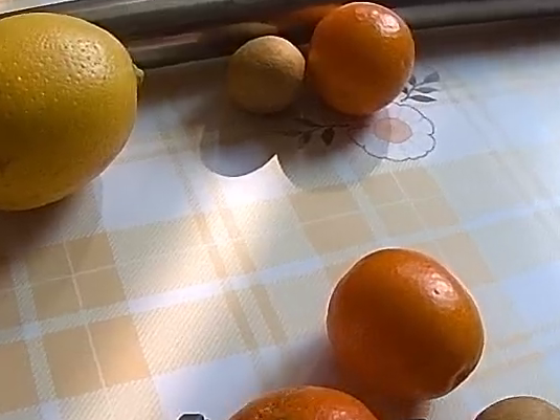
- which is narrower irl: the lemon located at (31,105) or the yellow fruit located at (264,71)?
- The yellow fruit
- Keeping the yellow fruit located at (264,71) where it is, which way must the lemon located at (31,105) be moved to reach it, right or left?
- Right
